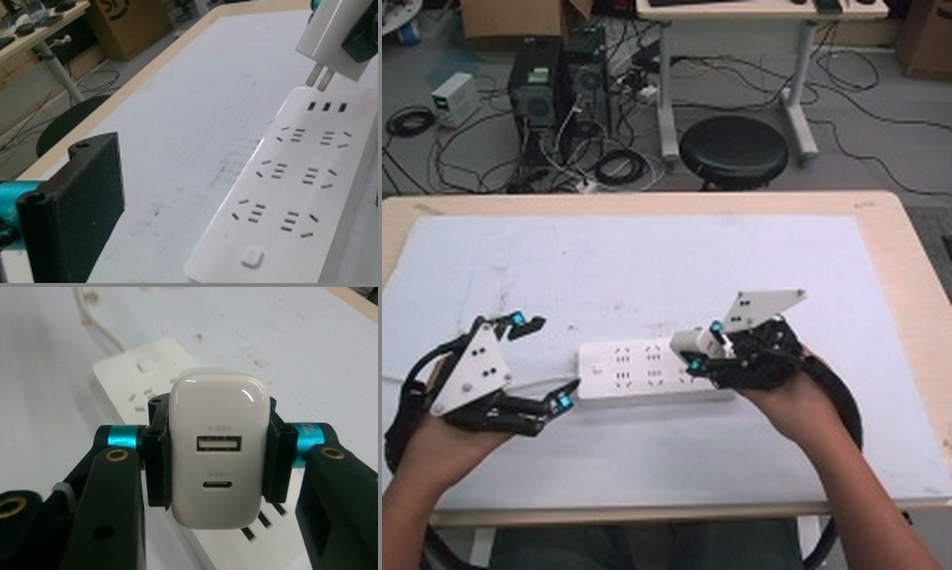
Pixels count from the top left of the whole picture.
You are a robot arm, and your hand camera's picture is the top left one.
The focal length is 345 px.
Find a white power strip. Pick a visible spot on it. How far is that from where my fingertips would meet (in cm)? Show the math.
Where the fingertips would meet: pixel (249, 171), depth ≈ 11.4 cm
White power strip: pixel (286, 203), depth ≈ 24.4 cm
Forward = object depth - fingertip depth = 24.4 - 11.4 = 13.0 cm
Right of the fingertips ≈ 3.8 cm
Down from the fingertips ≈ 3.1 cm
Distance = sqrt(forward^2 + right^2 + down^2) = sqrt(13.0^2 + 3.8^2 + 3.1^2) = 13.9 cm
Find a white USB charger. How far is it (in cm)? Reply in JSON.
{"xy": [331, 25], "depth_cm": 20.4}
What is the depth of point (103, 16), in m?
2.361
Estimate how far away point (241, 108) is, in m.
0.406
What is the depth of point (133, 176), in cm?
37.6
